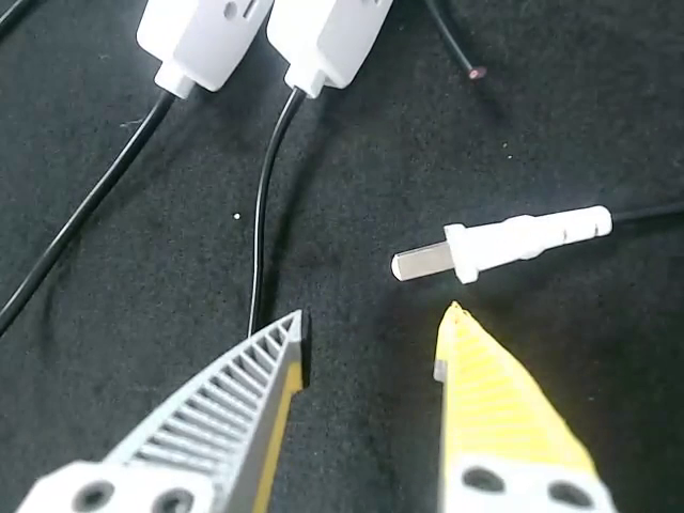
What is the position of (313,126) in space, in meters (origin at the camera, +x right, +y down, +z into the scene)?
(-0.005, -0.040, 0.160)

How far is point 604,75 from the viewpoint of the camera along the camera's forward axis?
0.441ft

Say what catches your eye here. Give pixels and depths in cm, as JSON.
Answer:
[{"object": "loose two-prong plug", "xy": [503, 239], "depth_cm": 12.0}]

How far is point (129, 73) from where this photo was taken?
189 millimetres

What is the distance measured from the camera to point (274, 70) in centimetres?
16.8

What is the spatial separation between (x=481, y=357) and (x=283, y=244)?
75 millimetres

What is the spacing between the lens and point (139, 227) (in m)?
0.177

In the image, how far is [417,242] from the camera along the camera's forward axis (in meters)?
0.144

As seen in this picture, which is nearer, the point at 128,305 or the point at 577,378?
the point at 577,378

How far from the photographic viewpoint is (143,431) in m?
0.085

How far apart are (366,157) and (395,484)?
0.317ft

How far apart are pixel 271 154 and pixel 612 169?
9.6 centimetres

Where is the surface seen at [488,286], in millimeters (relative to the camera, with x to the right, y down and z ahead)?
(45, 10, 136)

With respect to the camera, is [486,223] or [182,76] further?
[182,76]

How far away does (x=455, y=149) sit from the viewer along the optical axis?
5.69 inches

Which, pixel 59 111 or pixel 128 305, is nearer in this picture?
pixel 128 305

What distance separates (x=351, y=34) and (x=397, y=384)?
10.3 centimetres

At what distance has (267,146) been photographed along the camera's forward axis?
0.541 ft
